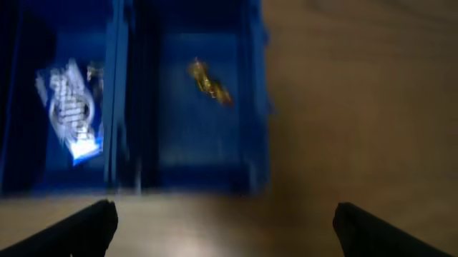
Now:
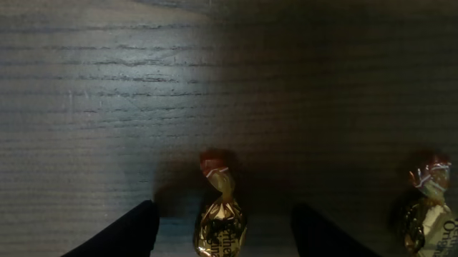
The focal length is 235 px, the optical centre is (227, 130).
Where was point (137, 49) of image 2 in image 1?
out of view
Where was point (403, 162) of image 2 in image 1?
out of view
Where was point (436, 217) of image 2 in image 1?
out of view
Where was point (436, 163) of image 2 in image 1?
out of view
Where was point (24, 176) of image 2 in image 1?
out of view
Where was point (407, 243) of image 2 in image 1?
out of view
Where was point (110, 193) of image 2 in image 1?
out of view
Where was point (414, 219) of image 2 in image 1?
out of view
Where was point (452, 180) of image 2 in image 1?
out of view
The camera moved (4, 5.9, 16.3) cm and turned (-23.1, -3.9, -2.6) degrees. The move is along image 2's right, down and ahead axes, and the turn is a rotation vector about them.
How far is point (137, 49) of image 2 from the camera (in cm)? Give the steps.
Match in image 1: out of view, so can't triangulate
Depth ≈ 8.3 cm
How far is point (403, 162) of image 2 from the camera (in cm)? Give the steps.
Match in image 1: out of view, so can't triangulate
Depth ≈ 9.5 cm
